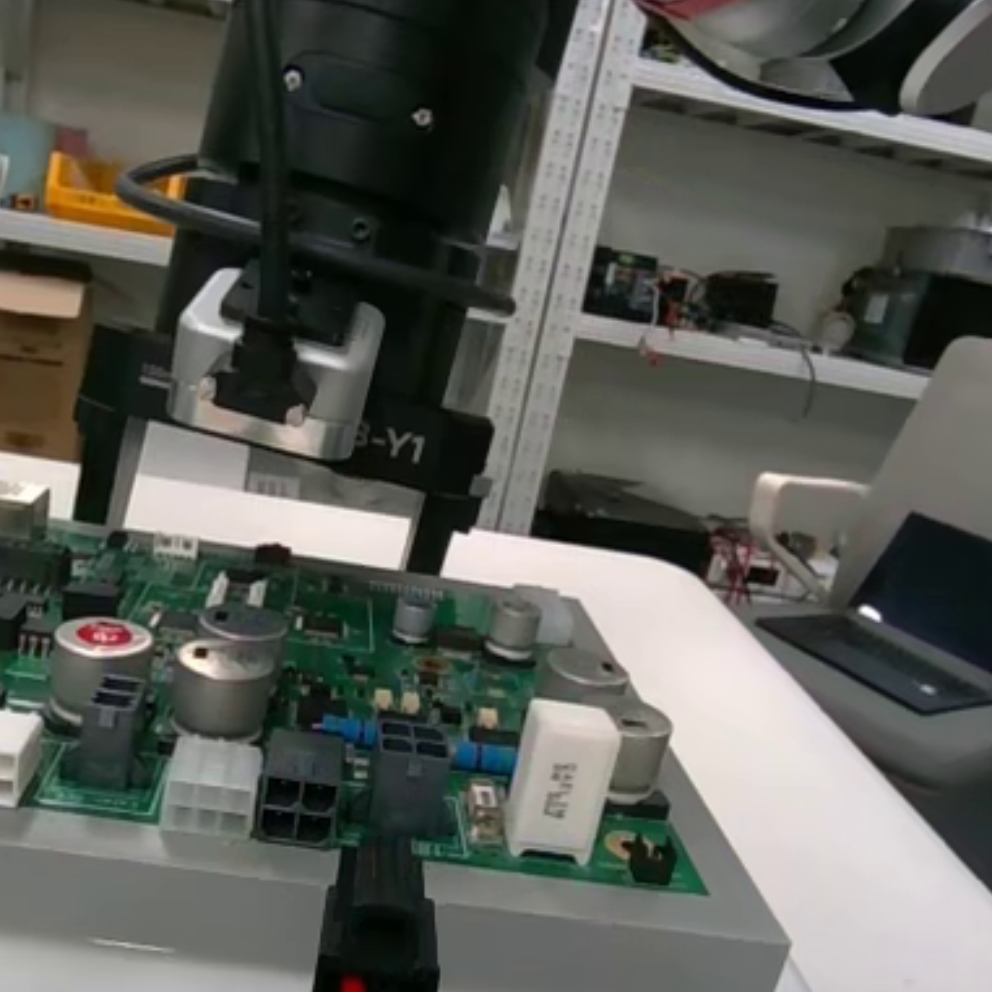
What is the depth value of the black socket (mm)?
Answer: About 164 millimetres from the camera.
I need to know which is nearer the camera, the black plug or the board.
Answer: Going with the black plug.
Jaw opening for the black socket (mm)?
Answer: I'd estimate 13 millimetres.
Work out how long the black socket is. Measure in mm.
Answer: It's 19 millimetres long.
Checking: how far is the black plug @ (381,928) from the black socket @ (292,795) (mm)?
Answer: It's about 53 millimetres.
